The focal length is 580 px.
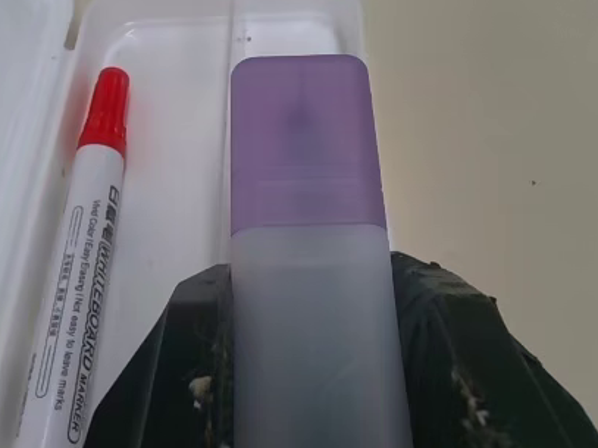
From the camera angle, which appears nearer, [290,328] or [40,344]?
[290,328]

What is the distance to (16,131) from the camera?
0.505 ft

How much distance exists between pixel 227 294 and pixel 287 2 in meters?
0.155

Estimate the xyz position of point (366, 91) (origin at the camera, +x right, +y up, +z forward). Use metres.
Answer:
(0.012, 0.023, 0.103)

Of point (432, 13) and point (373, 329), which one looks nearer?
point (373, 329)

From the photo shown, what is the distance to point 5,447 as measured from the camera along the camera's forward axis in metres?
0.127

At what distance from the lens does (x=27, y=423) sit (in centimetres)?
12.2

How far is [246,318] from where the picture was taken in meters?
0.085

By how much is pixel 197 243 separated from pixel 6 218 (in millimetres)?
50

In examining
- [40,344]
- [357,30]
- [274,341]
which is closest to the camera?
[274,341]

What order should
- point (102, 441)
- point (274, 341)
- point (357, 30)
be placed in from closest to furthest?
point (102, 441), point (274, 341), point (357, 30)

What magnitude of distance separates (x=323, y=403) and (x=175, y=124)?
12.1 cm

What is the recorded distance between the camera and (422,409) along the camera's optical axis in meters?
0.076

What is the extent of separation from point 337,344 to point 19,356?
0.092 metres

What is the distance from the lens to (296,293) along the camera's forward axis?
8.5 cm

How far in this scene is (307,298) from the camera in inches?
3.34

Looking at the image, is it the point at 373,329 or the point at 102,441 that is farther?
the point at 373,329

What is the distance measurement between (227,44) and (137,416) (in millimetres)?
157

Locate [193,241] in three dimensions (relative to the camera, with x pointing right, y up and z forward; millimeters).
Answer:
(-29, -5, 159)

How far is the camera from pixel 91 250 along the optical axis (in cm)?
14.3

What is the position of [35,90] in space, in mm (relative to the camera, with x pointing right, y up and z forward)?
(-76, 39, 164)

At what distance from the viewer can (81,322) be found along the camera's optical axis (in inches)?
5.29

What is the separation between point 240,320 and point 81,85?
123 millimetres
